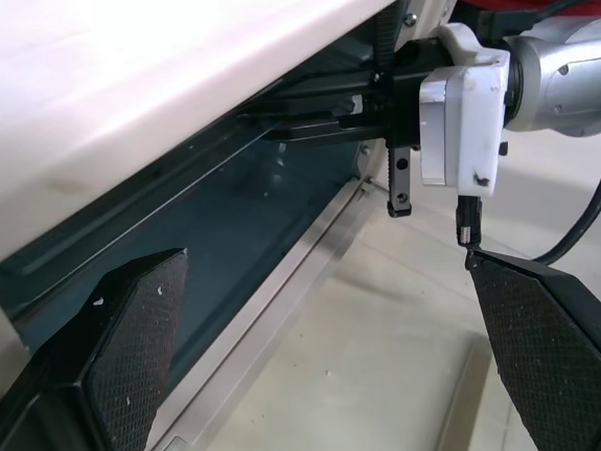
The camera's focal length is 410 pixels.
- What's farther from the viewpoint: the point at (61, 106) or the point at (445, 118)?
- The point at (445, 118), it's more distant.
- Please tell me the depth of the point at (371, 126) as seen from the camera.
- It's 198 millimeters away.
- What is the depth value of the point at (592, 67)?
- The camera is 192 millimeters from the point at (592, 67).
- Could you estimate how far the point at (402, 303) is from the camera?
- 274 millimeters.
